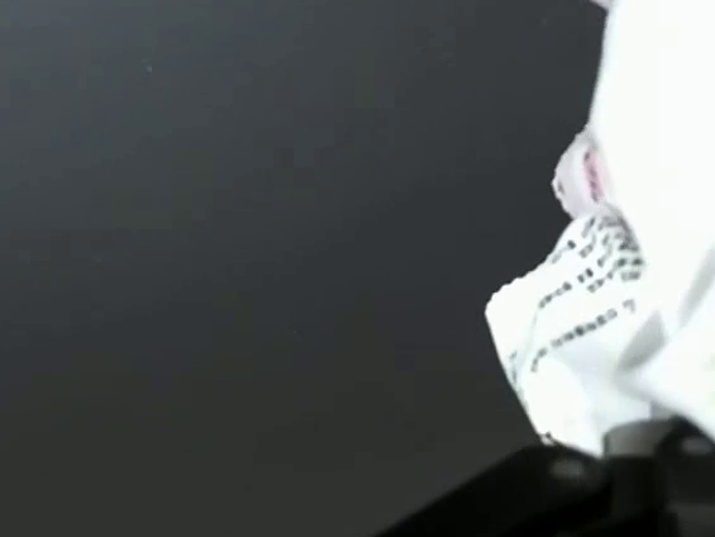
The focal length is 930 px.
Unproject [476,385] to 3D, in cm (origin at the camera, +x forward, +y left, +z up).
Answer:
(47.6, -6.1, -6.1)

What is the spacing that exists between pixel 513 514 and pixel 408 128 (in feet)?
1.149

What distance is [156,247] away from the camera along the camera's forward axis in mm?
516

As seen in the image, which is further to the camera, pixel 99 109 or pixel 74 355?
pixel 74 355

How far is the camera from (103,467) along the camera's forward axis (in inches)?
22.95

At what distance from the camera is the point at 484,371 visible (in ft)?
1.551

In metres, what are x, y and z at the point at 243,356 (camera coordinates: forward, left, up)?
(0.520, 0.059, -0.048)

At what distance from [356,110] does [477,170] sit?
0.064 m

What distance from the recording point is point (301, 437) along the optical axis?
526 millimetres

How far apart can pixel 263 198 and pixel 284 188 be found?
0.042 ft

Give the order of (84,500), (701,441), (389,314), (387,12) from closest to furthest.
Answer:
(701,441), (387,12), (389,314), (84,500)

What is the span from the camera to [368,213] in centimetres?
46.6

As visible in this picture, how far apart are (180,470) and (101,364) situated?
0.246 ft

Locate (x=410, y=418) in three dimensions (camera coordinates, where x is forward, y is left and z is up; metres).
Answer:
(0.498, -0.029, -0.080)

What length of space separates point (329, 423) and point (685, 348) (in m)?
0.390

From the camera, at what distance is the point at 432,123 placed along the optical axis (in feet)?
1.441

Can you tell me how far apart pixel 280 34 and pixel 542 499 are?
37.2cm

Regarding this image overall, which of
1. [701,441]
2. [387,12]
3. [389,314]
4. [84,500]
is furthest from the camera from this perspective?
[84,500]

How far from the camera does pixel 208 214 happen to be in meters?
0.498

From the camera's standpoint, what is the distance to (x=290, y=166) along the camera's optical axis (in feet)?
1.550

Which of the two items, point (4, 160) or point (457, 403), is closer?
point (457, 403)

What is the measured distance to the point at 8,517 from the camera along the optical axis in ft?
2.045
